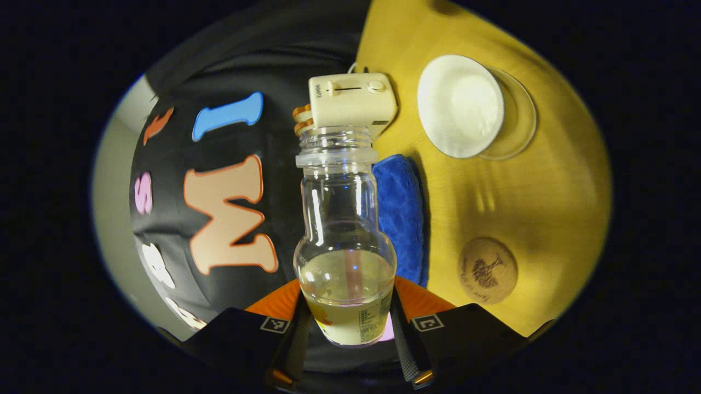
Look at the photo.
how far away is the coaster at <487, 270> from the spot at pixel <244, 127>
roughly 24.5 inches
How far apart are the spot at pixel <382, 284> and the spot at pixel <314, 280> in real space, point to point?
roughly 1.5 inches
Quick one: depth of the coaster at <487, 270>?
roughly 4.5 inches
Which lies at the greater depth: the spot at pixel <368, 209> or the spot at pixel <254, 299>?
the spot at pixel <254, 299>
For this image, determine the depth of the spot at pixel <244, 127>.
roughly 16.2 inches
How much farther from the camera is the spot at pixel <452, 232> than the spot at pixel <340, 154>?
roughly 3.9 inches
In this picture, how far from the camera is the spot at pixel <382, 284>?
roughly 3.5 inches
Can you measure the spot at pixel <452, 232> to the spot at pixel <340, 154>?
roughly 6.8 inches
